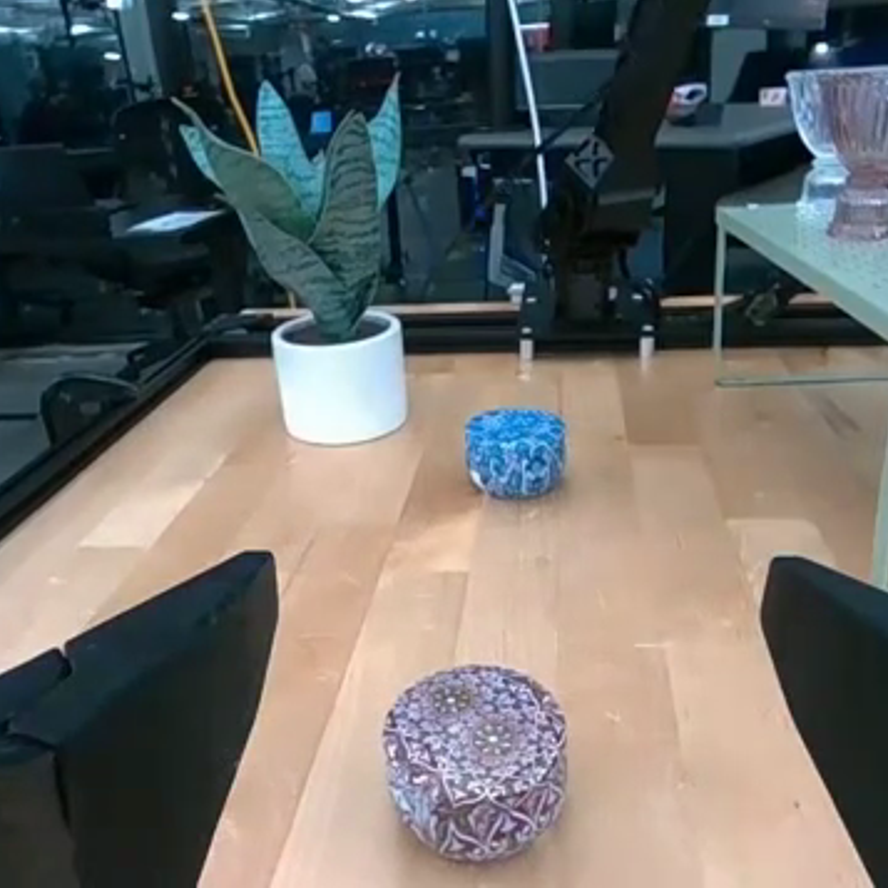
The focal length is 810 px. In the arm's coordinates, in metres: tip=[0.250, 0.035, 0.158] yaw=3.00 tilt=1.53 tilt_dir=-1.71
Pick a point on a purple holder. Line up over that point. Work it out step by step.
Purple holder: pixel (478, 762)
Going straight down, the gripper lands: below the picture
Error right in the picture ≈ -0.005 m
Error up in the picture ≈ 0.109 m
Picture right, in the arm's axes = (cos(yaw), sin(yaw)) = (cos(3.00), sin(3.00)) = (-0.990, 0.141)
Picture up, in the arm's axes = (-sin(yaw), cos(yaw)) = (-0.141, -0.990)
Move = error right × picture right + error up × picture up = -0.005 × (-0.990, 0.141) + 0.109 × (-0.141, -0.990) = (-0.010, -0.109) m
New position = tip + move = (0.250, 0.035) + (-0.010, -0.109) = (0.240, -0.074) m
Distance to move = √((-0.010)² + (-0.109)²) = 0.109 m
Lined up to begin with (within 0.02 m)? 0.109 ≥ 0.02, so no
